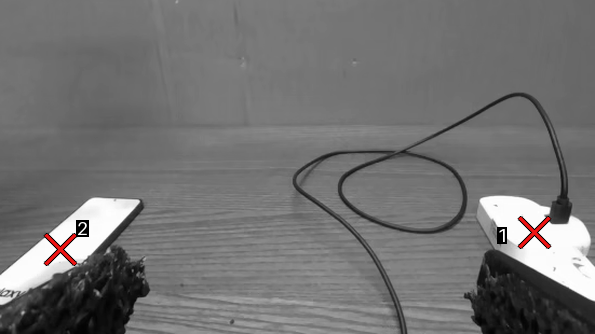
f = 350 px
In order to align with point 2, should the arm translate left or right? Left
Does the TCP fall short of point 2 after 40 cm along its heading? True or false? False
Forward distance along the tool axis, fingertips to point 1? 15.8 cm
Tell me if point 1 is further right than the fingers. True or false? True
